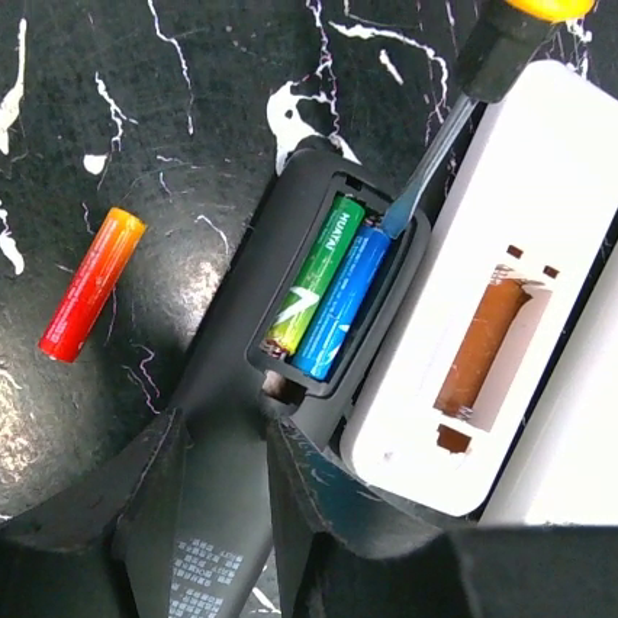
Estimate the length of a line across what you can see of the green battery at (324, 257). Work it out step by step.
Actual span ≈ 4.6 cm
Endpoints: (274, 356), (353, 200)
Apparent span = sqrt((353 - 274)^2 + (356 - 200)^2) = 175 px
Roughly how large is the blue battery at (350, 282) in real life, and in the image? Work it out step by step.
Actual span ≈ 4.3 cm
Endpoints: (307, 373), (377, 228)
Apparent span = sqrt((377 - 307)^2 + (373 - 228)^2) = 161 px
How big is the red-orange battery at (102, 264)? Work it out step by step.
Actual span ≈ 4.2 cm
Endpoints: (53, 357), (130, 214)
Apparent span = sqrt((130 - 53)^2 + (357 - 214)^2) = 162 px
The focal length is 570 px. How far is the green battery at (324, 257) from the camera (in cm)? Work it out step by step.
Distance from the camera = focal length * actual span / apparent span = 570 * 4.6 / 175 = 15.0 cm
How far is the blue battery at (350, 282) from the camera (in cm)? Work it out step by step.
Distance from the camera = focal length * actual span / apparent span = 570 * 4.3 / 161 = 15.2 cm
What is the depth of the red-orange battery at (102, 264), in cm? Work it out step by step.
Distance from the camera = focal length * actual span / apparent span = 570 * 4.2 / 162 = 14.8 cm
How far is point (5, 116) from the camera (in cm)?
14.7
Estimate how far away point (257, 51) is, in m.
0.16
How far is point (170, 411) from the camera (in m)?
0.15
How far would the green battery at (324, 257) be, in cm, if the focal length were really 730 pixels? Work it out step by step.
Distance from the camera = focal length * actual span / apparent span = 730 * 4.6 / 175 = 19.2 cm
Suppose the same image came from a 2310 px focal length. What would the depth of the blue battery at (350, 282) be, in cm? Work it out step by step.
Distance from the camera = focal length * actual span / apparent span = 2310 * 4.3 / 161 = 61.7 cm
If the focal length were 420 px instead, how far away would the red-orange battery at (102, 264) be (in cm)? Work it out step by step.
Distance from the camera = focal length * actual span / apparent span = 420 * 4.2 / 162 = 10.9 cm
